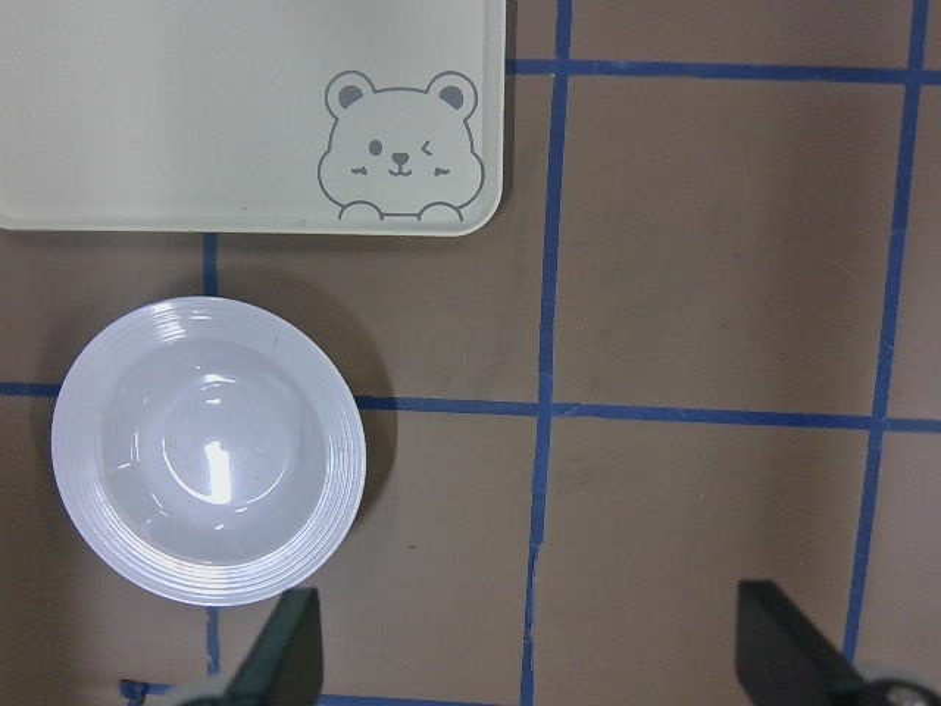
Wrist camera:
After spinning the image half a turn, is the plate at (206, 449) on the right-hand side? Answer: yes
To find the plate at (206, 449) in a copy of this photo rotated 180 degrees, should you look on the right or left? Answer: right
